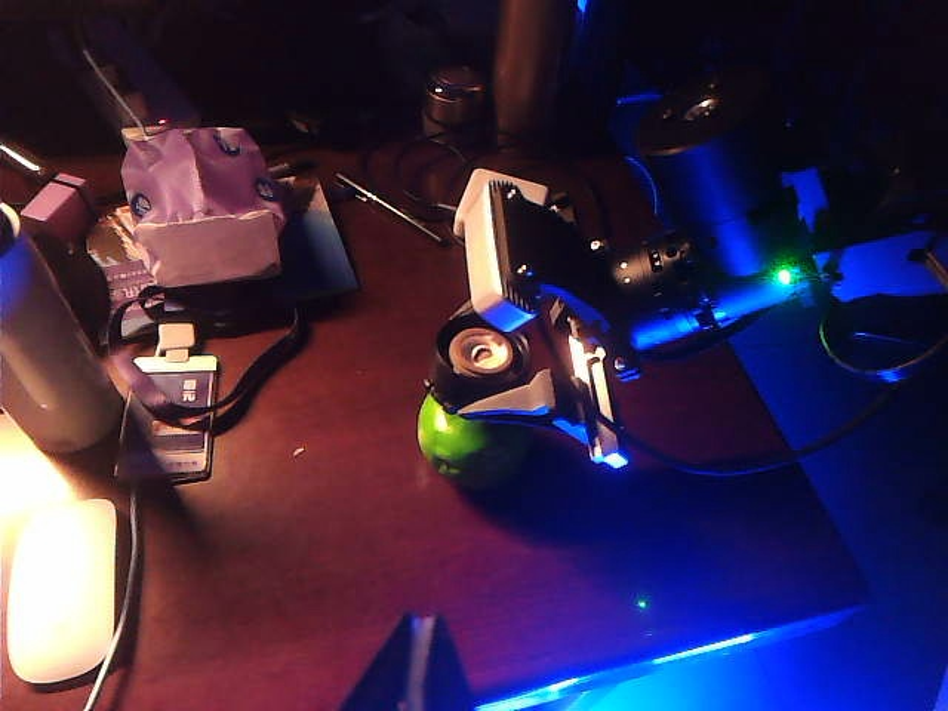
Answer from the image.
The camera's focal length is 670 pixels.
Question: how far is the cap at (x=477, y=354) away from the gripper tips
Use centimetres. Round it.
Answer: 33 centimeters

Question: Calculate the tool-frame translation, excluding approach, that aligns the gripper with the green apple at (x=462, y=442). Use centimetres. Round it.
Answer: left: 1 centimeter and down: 18 centimeters

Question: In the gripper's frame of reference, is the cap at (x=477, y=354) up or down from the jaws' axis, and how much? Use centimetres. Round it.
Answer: down: 12 centimeters

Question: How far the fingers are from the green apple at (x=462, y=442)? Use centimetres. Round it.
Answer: 35 centimeters

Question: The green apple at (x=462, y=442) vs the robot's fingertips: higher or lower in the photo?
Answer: higher

